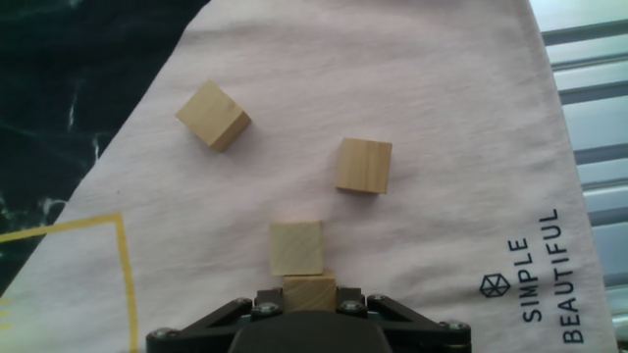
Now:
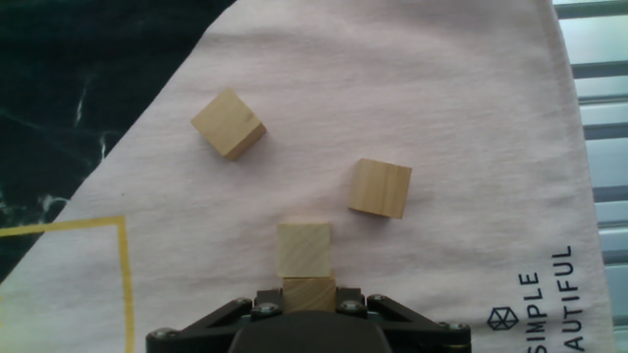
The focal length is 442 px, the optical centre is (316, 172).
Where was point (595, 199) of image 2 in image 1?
[577, 161]
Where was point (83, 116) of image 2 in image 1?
[75, 120]
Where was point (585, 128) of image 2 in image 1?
[562, 94]
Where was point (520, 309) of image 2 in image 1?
[511, 275]
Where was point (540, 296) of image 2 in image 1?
[530, 261]
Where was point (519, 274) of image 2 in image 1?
[508, 240]
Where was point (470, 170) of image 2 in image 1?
[451, 142]
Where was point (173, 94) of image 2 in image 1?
[159, 93]
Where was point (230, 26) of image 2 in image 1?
[208, 23]
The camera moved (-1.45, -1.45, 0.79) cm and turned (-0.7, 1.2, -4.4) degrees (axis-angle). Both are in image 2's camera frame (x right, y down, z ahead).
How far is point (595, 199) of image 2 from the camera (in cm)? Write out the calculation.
Match in image 1: (577, 161)
Lens distortion: small
Corrected for the turn = (577, 161) rotated by (0.7, -1.2, 4.4) degrees = (565, 175)
Disparity in x = 565 - 595 = -30 px
Pixels from centre = 565 - 316 = 249 px
Depth = (focal length * move right - pixels from centre * move ahead) / disparity = (442 * (-1.45) - 249 * 0.79) / (-30) = (-640.9 - 196.71) / (-30) = -837.61 / (-30) = 27.9 cm
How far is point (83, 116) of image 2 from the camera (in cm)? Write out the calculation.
Match in image 1: (75, 120)
Lens distortion: small
Corrected for the turn = (75, 120) rotated by (0.7, -1.2, 4.4) degrees = (67, 95)
Disparity in y = 95 - 116 = -21 px
Pixels from centre = 95 - 172 = -77 px
Depth = (focal length * move down - pixels from centre * move ahead) / disparity = (442 * (-1.45) - (-77) * 0.79) / (-21) = (-640.9 - (-60.83)) / (-21) = -580.07 / (-21) = 27.6 cm
